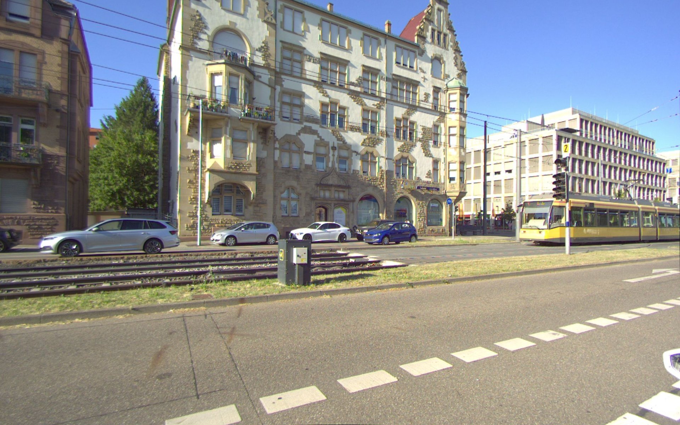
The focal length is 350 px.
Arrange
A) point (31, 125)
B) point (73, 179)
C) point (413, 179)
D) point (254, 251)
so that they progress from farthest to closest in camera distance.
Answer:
1. point (413, 179)
2. point (73, 179)
3. point (31, 125)
4. point (254, 251)

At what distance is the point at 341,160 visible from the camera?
32252 mm

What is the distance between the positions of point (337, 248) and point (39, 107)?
18142mm

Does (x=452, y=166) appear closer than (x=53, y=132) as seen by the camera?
No

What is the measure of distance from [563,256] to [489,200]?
68.6m

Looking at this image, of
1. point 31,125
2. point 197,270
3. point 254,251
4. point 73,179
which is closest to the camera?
point 197,270

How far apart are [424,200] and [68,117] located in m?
28.9

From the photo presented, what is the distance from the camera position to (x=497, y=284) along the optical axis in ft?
24.7

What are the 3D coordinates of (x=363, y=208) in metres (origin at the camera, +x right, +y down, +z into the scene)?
(1.98, -0.62, 32.61)

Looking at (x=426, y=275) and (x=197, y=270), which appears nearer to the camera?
(x=426, y=275)

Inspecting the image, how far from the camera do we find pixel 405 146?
34167 millimetres

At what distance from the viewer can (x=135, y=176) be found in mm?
40554

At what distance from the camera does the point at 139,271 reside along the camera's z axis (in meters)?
9.15

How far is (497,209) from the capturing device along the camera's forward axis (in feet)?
258

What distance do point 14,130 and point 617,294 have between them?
2711cm

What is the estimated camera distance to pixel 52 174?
19985 millimetres

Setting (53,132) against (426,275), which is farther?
(53,132)

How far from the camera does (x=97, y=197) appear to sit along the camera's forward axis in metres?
39.3

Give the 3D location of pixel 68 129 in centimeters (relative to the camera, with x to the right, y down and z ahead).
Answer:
(-1622, -489, 2062)

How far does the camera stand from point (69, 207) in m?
22.8

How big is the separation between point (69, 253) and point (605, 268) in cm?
1852

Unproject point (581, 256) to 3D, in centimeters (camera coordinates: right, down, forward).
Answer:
(826, 138, 1204)

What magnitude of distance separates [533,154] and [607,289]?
74473 mm
